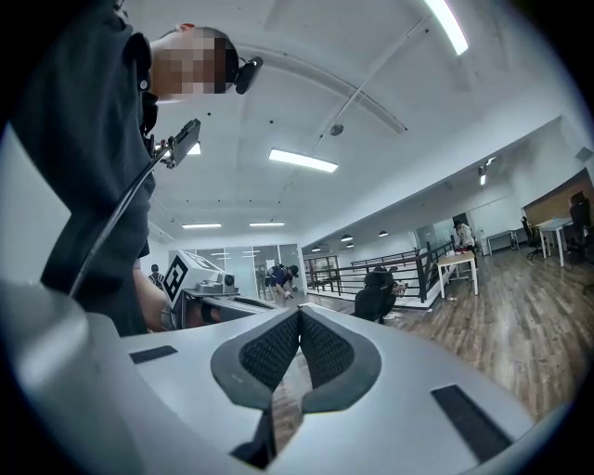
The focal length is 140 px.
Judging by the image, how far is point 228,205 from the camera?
4419mm

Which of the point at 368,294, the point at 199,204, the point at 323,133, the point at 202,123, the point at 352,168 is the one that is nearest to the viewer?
the point at 368,294

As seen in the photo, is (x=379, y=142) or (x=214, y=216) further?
(x=214, y=216)

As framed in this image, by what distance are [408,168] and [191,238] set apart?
6684 mm

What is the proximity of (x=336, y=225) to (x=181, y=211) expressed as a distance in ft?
17.281

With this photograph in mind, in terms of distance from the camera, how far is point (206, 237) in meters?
4.683

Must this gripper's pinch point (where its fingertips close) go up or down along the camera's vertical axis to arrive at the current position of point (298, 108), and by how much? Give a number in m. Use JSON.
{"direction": "up", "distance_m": 2.187}

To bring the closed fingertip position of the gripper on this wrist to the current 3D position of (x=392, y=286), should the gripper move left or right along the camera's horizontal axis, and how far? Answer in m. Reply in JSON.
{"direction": "right", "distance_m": 0.885}

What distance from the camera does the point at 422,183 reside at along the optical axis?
1.905 metres

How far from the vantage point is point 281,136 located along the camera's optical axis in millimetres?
2359

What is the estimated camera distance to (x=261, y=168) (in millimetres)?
3108

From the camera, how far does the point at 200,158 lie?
2.370 meters

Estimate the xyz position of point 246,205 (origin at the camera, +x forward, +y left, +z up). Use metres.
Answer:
(4.623, 1.883, 1.127)

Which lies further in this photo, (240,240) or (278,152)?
(240,240)

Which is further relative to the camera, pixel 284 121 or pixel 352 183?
pixel 352 183

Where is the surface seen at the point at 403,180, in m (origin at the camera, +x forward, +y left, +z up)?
(2.257, -1.979, 1.115)

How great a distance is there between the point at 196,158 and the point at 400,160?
13.734 feet

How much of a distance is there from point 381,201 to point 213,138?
3624 mm

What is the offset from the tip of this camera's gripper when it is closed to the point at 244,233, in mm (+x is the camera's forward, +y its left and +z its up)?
(5094, 2162, 233)

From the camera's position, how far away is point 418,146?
1848mm

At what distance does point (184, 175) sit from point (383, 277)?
431.2 cm

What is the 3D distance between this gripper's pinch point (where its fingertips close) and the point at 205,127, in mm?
3057

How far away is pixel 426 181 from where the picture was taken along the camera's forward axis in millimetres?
1840

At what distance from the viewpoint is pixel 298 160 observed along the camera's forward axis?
199.7 centimetres

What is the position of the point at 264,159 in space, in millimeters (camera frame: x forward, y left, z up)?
(2845, 820, 1762)

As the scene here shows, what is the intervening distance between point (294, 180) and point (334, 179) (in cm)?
115.5

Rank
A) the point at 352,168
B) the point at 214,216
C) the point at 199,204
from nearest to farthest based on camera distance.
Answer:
the point at 352,168
the point at 199,204
the point at 214,216
